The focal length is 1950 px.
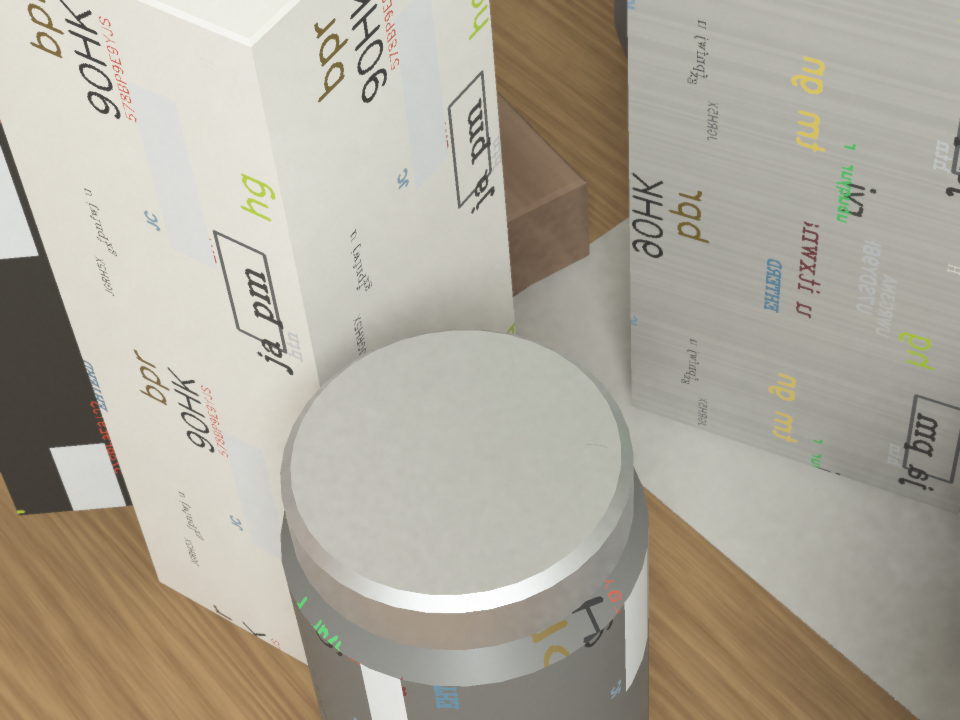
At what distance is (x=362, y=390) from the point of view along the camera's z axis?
0.33 meters

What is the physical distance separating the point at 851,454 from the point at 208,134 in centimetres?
22.0

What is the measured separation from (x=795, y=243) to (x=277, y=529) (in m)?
0.13

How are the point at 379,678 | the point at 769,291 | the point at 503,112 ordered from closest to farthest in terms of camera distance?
the point at 379,678
the point at 769,291
the point at 503,112

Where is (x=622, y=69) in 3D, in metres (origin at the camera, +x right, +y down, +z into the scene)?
(0.044, -0.090, 0.606)

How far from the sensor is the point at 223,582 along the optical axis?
46.8 cm

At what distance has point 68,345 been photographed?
1.506 feet

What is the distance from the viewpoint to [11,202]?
423 millimetres

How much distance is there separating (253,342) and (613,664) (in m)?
0.10

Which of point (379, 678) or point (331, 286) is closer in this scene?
point (379, 678)

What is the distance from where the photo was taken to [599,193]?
572 millimetres

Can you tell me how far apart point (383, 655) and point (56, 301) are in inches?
6.41

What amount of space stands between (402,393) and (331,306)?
0.04 metres

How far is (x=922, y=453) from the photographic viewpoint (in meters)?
0.48

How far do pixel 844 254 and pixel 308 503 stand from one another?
6.68 inches

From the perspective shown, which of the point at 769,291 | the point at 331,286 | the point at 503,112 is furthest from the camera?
the point at 503,112

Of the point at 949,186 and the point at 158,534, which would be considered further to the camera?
the point at 158,534

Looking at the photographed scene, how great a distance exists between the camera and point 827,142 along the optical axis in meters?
0.42

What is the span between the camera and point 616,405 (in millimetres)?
330

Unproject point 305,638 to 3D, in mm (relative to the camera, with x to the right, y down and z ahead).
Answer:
(-30, 48, 340)

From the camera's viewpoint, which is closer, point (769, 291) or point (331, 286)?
point (331, 286)

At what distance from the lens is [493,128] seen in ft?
1.28

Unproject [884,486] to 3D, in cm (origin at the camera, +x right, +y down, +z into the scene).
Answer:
(10.2, 3.2, 49.4)
